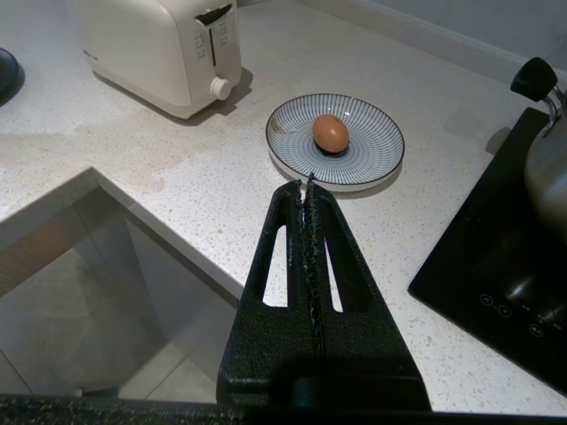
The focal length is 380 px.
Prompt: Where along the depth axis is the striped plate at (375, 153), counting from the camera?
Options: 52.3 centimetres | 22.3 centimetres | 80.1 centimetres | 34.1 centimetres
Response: 52.3 centimetres

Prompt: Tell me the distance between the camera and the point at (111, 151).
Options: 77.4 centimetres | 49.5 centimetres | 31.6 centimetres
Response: 49.5 centimetres

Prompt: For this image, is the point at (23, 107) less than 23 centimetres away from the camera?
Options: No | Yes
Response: No

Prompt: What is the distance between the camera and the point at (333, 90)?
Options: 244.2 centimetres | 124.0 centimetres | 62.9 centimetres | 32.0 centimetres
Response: 62.9 centimetres

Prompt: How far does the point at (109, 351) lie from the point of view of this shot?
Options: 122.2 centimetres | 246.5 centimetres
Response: 122.2 centimetres

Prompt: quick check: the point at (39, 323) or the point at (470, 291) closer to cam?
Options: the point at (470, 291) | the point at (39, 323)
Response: the point at (470, 291)

